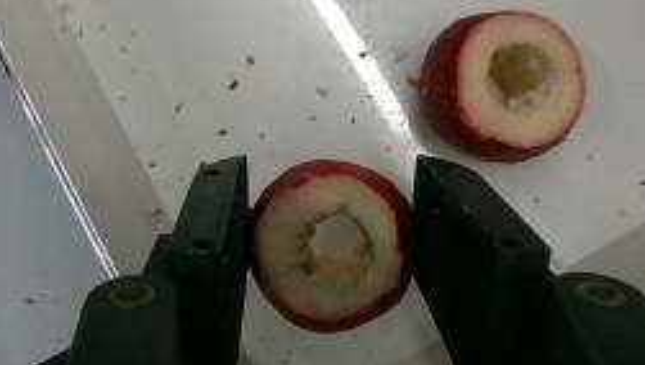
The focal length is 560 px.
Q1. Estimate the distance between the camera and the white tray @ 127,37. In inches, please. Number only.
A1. 5.1

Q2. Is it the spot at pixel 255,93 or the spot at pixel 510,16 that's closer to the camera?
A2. spot at pixel 510,16

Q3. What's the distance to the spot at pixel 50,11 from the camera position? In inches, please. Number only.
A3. 5.2

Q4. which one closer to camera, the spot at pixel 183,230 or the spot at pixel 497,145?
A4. spot at pixel 183,230

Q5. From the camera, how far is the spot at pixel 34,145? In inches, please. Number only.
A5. 5.2

